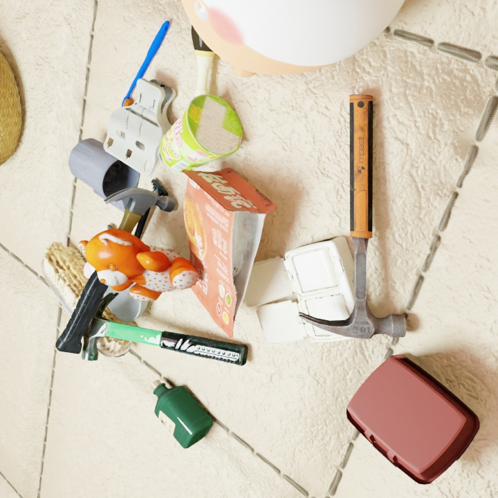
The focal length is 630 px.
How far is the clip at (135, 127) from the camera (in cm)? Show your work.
Edges: (156, 80), (128, 166)
Physical span across the view ≈ 15.0 cm
Span in the image = √((156 − 128)² + (166 − 80)²) = 90 px
Distance = focal length × physical span ÷ span in the image = 630 × 15.0 ÷ 90 = 105.0 cm
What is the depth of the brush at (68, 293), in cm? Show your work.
Edges: (51, 244), (120, 356)
Physical span across the view ≈ 26.1 cm
Span in the image = √((120 − 51)² + (356 − 244)²) = 132 px
Distance = focal length × physical span ÷ span in the image = 630 × 26.1 ÷ 132 = 124.6 cm
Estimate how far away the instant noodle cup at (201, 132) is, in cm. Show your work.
Edges: (226, 101), (172, 170)
Physical span across the view ≈ 13.3 cm
Span in the image = √((226 − 172)² + (170 − 101)²) = 88 px
Distance = focal length × physical span ÷ span in the image = 630 × 13.3 ÷ 88 = 95.2 cm
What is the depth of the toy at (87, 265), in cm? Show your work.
Edges: (110, 223), (86, 278)
Physical span across the view ≈ 11.5 cm
Span in the image = √((110 − 86)² + (278 − 223)²) = 60 px
Distance = focal length × physical span ÷ span in the image = 630 × 11.5 ÷ 60 = 120.8 cm
